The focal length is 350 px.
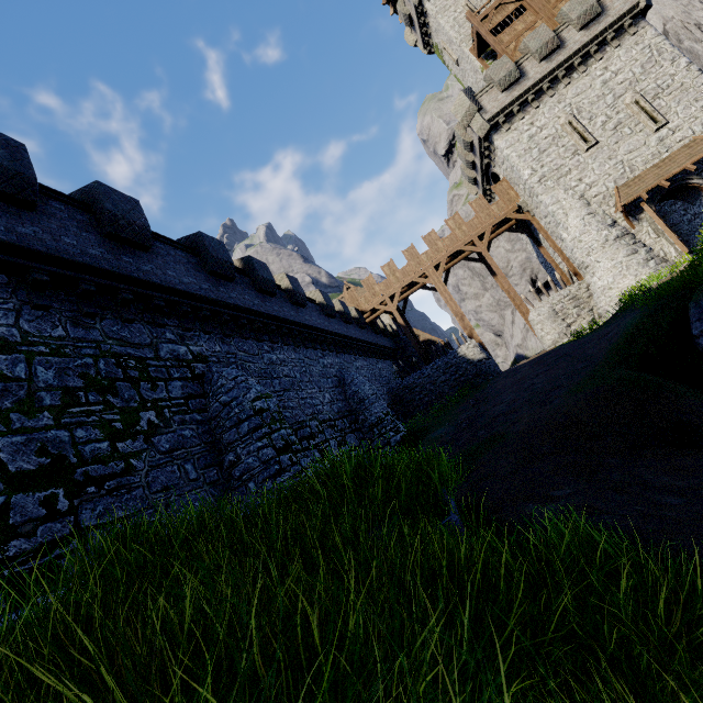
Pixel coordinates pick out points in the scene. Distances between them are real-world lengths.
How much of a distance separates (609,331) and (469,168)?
69.0ft

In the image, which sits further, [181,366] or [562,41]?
[562,41]

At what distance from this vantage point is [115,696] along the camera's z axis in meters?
1.63

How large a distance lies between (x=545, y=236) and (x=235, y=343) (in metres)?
22.6

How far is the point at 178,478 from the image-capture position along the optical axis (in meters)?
8.37

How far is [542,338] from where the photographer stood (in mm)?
23922

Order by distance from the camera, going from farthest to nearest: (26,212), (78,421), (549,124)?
(549,124)
(26,212)
(78,421)

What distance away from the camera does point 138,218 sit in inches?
429

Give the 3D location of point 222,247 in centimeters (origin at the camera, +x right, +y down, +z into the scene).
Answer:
(-536, -431, 1461)

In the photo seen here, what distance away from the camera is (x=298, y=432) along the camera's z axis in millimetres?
13727

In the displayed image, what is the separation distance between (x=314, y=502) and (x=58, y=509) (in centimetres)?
502

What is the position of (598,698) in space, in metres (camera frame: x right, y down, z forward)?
(1.59, 2.23, 2.26)

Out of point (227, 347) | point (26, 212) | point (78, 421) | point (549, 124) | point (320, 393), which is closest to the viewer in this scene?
point (78, 421)

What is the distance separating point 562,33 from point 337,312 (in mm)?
22319

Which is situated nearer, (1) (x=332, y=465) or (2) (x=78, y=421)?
(1) (x=332, y=465)

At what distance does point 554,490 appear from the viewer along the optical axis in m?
6.30

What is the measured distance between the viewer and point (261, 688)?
1707mm

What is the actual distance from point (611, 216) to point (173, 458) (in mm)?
25271

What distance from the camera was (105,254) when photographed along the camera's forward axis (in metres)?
9.66

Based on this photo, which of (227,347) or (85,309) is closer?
(85,309)

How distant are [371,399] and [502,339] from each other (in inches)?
2096

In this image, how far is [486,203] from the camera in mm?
26250

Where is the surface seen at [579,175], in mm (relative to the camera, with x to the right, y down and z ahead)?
(13860, -10721, 21375)
